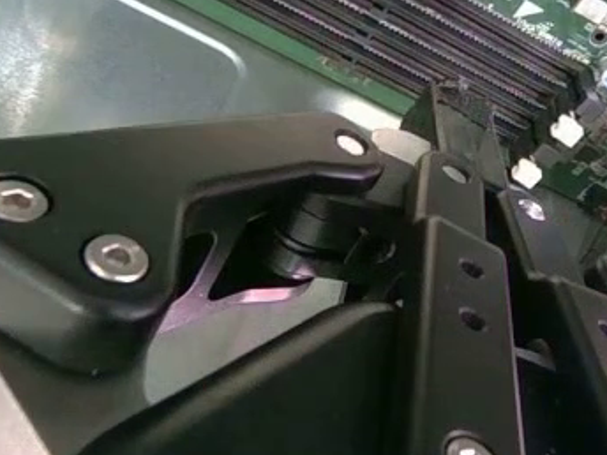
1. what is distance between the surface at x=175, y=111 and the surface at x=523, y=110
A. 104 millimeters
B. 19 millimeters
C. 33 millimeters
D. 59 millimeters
A
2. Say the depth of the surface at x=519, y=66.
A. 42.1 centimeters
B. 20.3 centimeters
B
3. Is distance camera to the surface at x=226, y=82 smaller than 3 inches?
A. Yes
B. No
B
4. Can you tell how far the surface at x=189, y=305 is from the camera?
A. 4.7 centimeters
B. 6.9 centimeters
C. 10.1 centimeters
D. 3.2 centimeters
C
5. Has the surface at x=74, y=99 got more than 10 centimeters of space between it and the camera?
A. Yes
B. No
A
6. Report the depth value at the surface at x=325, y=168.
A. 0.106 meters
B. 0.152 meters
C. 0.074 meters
A
